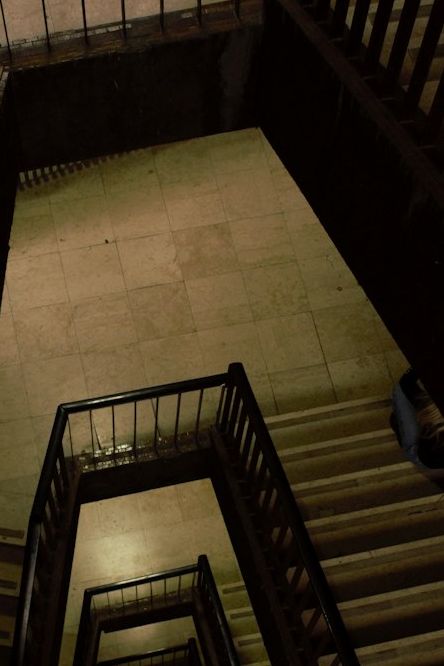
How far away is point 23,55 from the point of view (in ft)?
12.6

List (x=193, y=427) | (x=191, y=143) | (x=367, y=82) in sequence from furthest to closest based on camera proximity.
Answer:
1. (x=191, y=143)
2. (x=193, y=427)
3. (x=367, y=82)

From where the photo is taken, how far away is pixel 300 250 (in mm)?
8151

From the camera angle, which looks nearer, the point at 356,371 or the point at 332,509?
the point at 332,509

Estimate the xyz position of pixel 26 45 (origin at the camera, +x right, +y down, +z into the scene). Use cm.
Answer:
(-86, -125, 385)

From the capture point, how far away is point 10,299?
7.59m

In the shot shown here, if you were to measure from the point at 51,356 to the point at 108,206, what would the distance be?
1.57 meters

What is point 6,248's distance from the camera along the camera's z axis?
3.95 m

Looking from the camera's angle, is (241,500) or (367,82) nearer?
(367,82)

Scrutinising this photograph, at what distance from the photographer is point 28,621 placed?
4.79m

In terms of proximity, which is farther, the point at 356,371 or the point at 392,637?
the point at 356,371

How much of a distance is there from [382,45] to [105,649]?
7.12 metres

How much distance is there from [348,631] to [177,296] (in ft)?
12.3

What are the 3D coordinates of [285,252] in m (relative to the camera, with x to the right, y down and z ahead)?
(0.56, -0.72, 8.12)

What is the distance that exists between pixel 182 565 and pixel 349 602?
293cm

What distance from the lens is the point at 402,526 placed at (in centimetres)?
558

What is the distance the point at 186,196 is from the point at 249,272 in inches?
37.7

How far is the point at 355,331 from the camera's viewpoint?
7999 mm

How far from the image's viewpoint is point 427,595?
489 centimetres

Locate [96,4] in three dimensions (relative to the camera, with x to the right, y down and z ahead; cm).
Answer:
(-60, -153, 416)

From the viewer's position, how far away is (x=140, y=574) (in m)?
7.47

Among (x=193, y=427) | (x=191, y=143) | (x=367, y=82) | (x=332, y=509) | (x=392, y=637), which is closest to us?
(x=367, y=82)

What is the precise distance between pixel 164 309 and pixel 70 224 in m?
1.19
